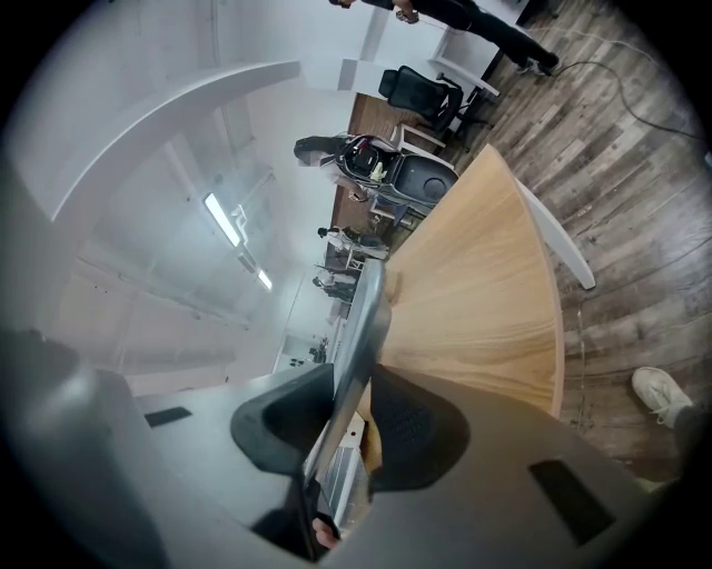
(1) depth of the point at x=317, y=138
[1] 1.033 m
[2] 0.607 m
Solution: [1]
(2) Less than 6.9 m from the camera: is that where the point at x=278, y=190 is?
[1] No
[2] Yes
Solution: [2]
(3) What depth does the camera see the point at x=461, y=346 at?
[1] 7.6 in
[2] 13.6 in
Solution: [1]
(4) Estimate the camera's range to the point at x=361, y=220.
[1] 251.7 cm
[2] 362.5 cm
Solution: [2]
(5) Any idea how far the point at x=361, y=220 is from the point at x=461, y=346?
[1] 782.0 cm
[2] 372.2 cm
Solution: [2]
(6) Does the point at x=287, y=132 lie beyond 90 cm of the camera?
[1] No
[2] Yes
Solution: [2]
